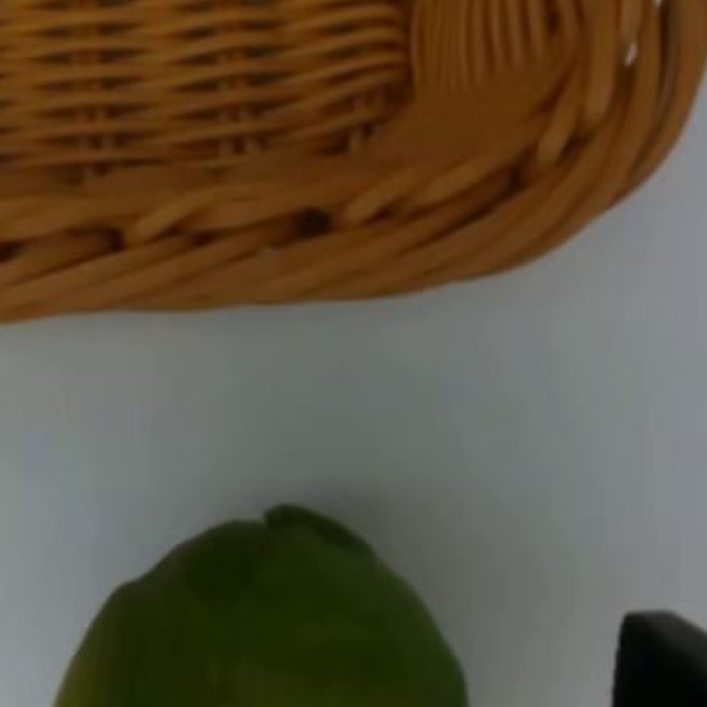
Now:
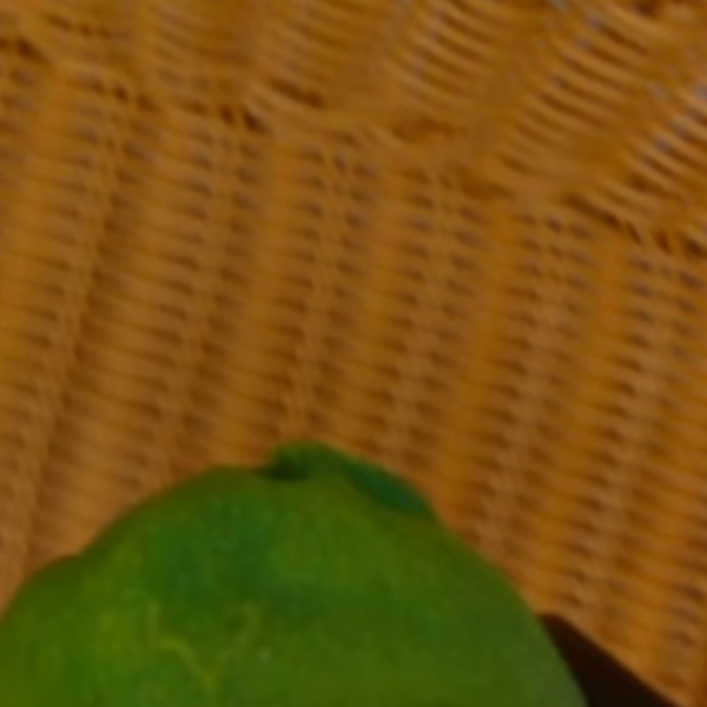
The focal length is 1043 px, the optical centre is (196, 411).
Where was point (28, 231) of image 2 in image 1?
out of view
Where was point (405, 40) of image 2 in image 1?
out of view
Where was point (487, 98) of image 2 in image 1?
out of view
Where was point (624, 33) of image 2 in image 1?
out of view
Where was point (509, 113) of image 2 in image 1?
out of view
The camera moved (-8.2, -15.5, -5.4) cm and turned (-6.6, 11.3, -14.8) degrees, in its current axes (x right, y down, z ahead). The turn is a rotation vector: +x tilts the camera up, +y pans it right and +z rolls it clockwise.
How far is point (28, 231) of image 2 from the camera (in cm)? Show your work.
In image 1: out of view, so can't triangulate
Depth ≈ 21.8 cm
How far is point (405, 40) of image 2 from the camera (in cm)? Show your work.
In image 1: out of view, so can't triangulate
Depth ≈ 20.2 cm
